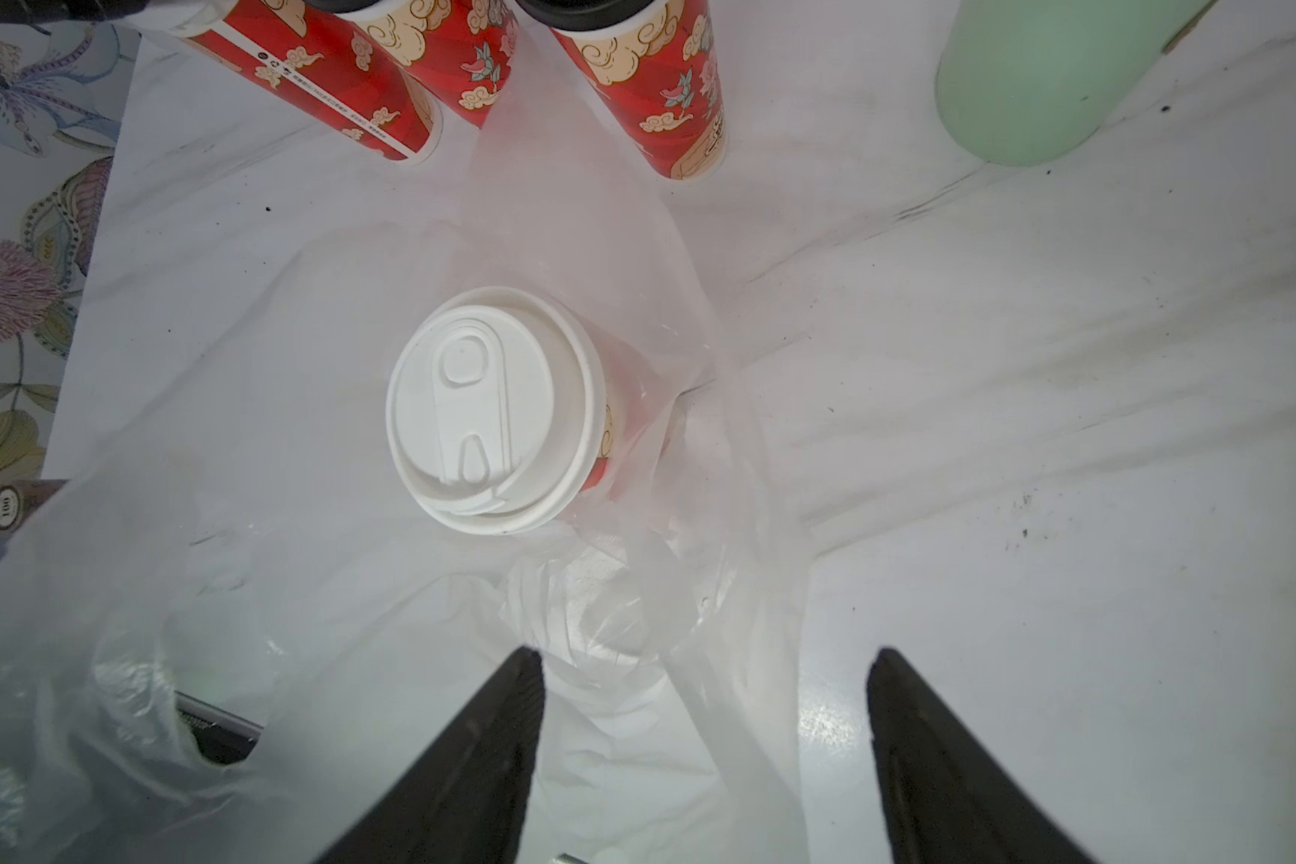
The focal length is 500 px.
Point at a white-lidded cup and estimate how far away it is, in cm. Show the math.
Location: (502, 416)
Opposite edges: (450, 301), (545, 522)
Apparent span = sqrt((545 - 450)^2 + (522 - 301)^2) = 241 px
Actual span: about 8.5 cm
Distance from the camera = focal length * actual span / apparent span = 500 * 8.5 / 241 = 17.6 cm
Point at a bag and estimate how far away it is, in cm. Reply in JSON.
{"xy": [242, 569], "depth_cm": 41.8}
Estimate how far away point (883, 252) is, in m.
0.33
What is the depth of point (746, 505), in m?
0.34
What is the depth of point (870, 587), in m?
0.32
